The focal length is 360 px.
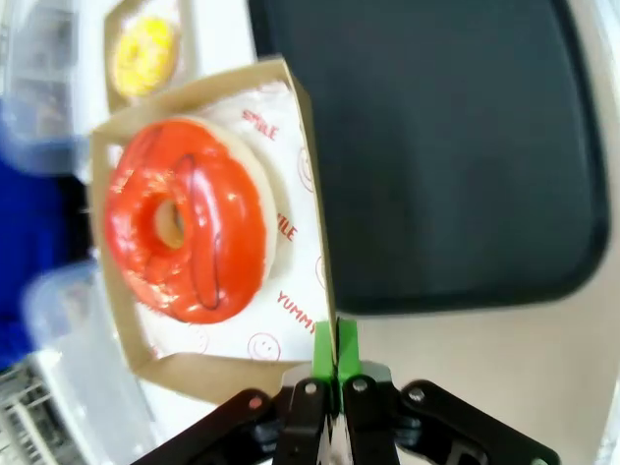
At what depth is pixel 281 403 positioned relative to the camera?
0.313ft

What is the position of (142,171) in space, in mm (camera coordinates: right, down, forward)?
(-68, -25, 133)

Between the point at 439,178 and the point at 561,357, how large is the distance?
0.624 ft

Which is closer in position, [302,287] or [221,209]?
[221,209]

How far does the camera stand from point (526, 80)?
0.720 ft

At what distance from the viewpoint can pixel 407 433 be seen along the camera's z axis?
0.089 m

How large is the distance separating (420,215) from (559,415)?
0.238m

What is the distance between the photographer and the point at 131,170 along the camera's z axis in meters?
0.136

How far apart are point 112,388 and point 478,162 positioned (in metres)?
0.495

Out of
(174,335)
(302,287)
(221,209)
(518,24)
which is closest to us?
(221,209)

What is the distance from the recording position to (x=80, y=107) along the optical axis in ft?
1.361

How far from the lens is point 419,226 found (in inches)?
10.82

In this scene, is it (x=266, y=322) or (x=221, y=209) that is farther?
(x=266, y=322)

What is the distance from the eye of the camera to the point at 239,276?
130mm

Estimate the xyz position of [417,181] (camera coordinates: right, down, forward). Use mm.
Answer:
(84, -40, 269)

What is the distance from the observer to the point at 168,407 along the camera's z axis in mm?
449

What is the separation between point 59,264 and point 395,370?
24.45 inches

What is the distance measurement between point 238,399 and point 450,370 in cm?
24.9

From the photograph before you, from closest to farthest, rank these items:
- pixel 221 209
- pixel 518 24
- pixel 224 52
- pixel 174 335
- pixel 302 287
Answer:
1. pixel 221 209
2. pixel 302 287
3. pixel 174 335
4. pixel 518 24
5. pixel 224 52

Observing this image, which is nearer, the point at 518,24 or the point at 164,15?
the point at 518,24

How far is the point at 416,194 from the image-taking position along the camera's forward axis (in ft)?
0.891

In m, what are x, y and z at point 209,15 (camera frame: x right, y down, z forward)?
(-0.102, -0.222, 0.307)
